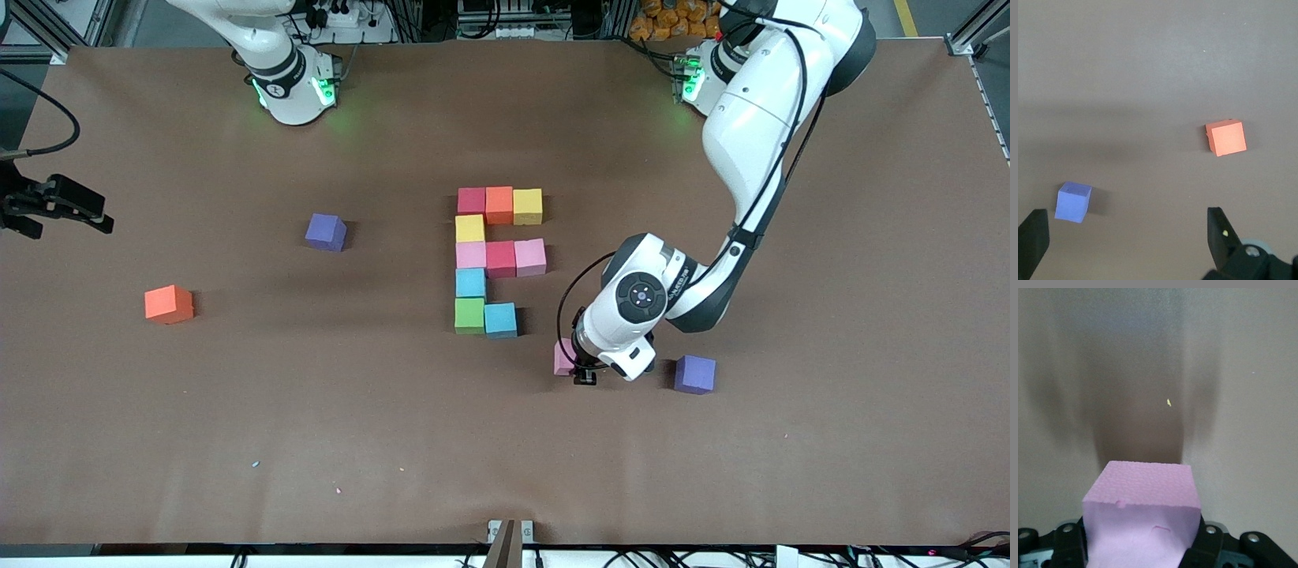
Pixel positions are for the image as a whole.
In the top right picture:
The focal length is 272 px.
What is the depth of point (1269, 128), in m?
0.594
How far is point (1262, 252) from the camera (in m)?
0.102
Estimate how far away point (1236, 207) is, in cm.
62.0
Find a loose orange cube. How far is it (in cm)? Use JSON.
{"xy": [1226, 137], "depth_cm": 53.9}
